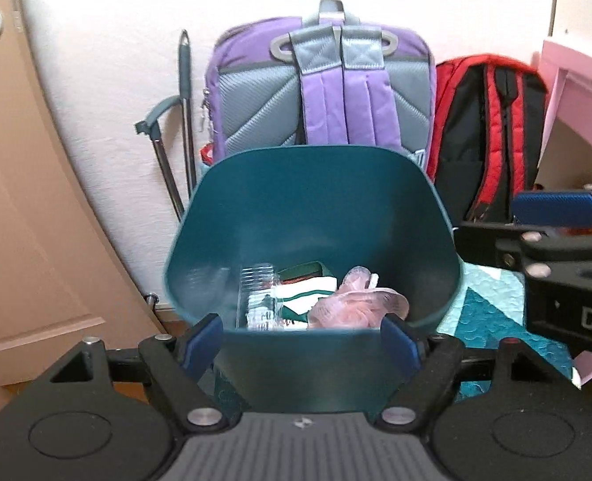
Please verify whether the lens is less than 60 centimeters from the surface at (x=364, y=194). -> Yes
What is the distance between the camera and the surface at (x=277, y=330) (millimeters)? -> Around 192 millimeters
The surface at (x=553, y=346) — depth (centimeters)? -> Around 42.3 centimeters
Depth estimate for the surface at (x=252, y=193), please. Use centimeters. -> Around 37.8 centimeters
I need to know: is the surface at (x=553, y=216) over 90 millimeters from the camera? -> Yes
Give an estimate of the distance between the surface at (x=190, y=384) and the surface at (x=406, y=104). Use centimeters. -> Around 41.5 centimeters
